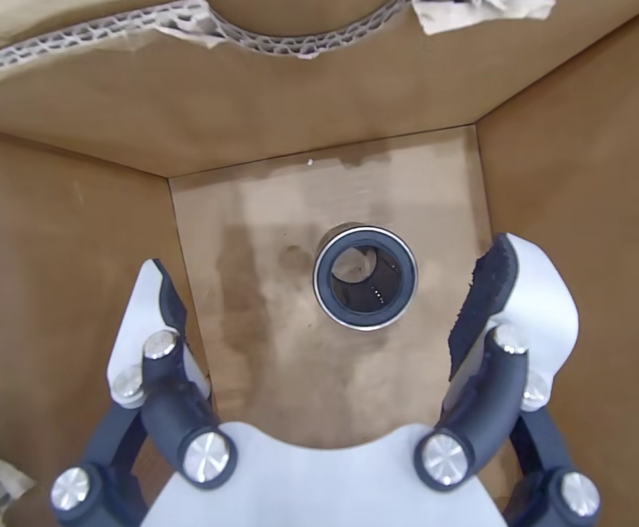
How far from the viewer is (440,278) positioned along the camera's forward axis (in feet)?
0.717

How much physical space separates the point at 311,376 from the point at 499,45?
217 mm

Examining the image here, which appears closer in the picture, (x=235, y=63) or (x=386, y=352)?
(x=235, y=63)

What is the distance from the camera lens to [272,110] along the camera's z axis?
0.410 ft

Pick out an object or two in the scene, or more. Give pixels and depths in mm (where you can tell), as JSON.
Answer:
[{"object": "box", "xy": [350, 102], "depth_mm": 129}, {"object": "steel bushing", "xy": [366, 285]}]

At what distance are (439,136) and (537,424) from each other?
0.185 m

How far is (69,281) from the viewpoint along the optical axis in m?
0.124

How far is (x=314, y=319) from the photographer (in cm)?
22.5

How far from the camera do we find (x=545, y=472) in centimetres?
6.5

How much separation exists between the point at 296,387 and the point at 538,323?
0.188 meters

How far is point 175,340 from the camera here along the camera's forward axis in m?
0.086

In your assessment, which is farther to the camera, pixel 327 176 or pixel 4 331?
pixel 327 176

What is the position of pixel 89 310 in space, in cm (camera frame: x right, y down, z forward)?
(-9.4, 1.9, 13.2)

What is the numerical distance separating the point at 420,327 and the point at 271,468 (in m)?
0.182

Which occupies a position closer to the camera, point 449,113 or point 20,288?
point 20,288

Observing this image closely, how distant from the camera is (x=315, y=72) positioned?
0.317 feet

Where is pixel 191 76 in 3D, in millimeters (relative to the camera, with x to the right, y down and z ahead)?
(-37, -54, 87)

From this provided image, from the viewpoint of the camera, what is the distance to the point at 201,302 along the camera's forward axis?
22.5cm
